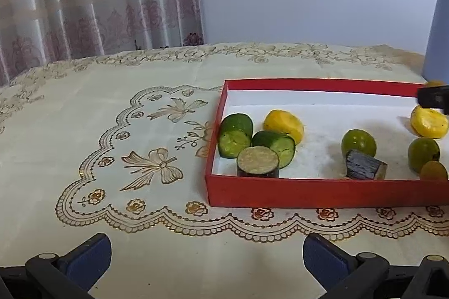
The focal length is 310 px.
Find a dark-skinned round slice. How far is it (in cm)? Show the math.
Pixel: (258, 162)
Opposite edges: (236, 161), (278, 162)
Apparent span = sqrt((278 - 236)^2 + (162 - 161)^2) = 42 px
True span ≈ 3.2 cm
Distance from the camera = focal length * true span / apparent span = 310 * 3.2 / 42 = 23.6 cm
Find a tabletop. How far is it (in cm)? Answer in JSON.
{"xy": [44, 177], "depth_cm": 30.2}
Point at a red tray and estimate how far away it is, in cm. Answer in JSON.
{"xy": [355, 191], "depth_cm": 21.8}
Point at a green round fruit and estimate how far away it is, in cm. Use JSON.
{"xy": [359, 144], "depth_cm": 25.1}
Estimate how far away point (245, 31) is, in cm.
124.5
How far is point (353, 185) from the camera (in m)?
0.214
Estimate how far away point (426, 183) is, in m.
0.203
